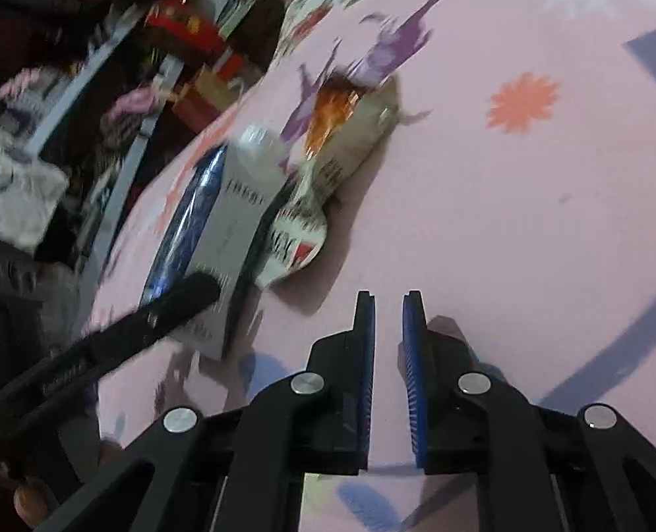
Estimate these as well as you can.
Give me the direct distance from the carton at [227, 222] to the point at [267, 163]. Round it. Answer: 4 centimeters.
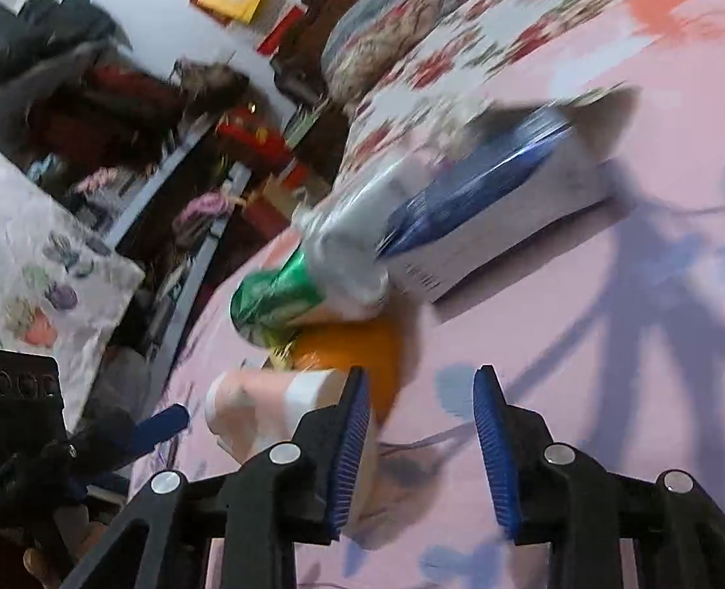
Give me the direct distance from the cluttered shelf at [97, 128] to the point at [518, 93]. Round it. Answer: 190 centimeters.
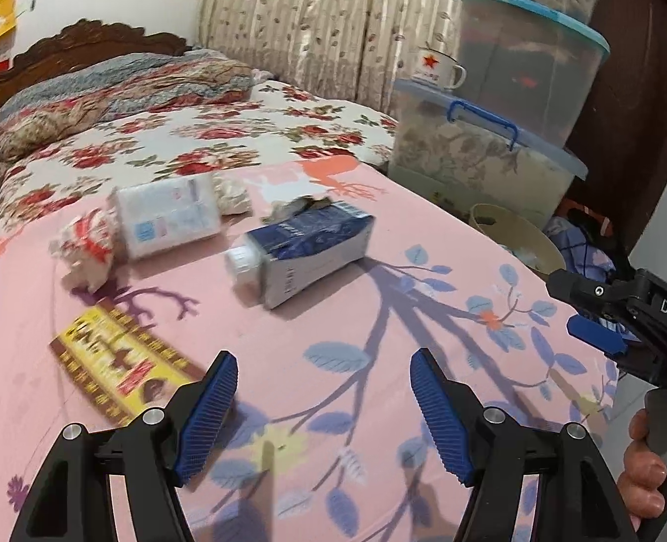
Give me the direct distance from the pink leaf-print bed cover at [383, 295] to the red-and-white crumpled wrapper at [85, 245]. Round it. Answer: 26 centimeters.
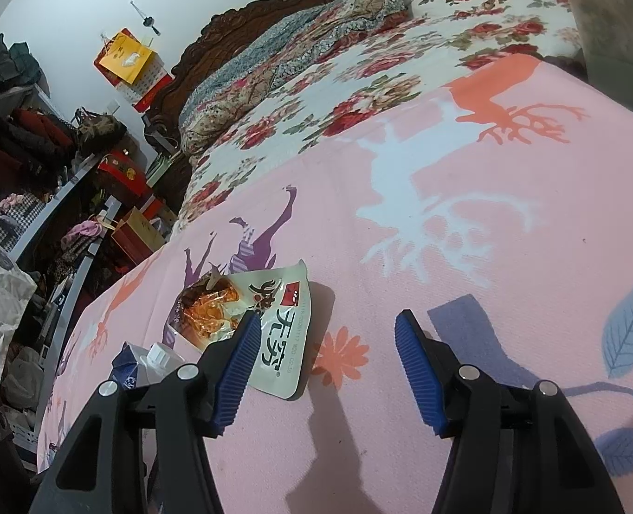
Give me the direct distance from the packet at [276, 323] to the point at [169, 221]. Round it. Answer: 201 centimeters.
